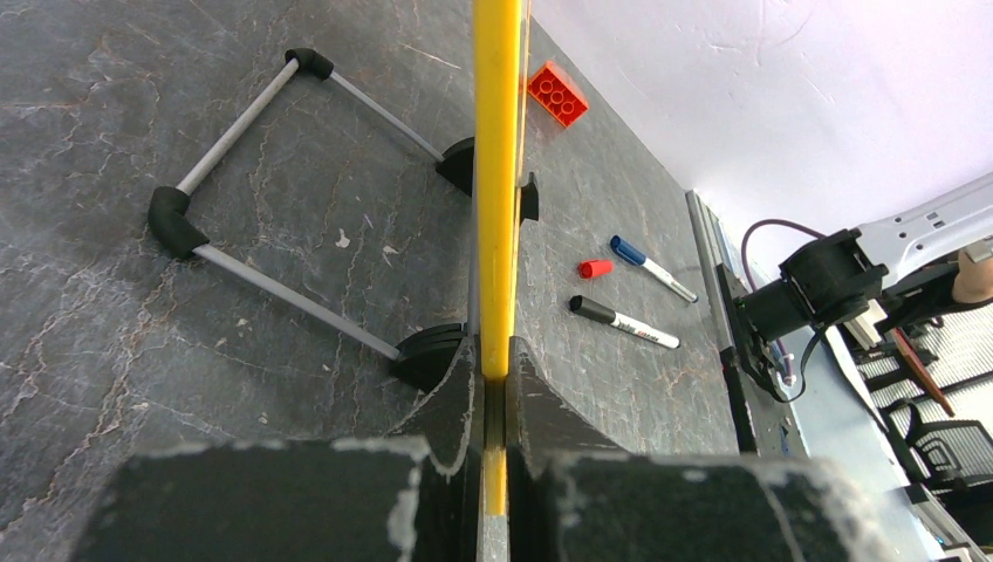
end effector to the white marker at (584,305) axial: 12 cm.
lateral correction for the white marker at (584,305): Right.
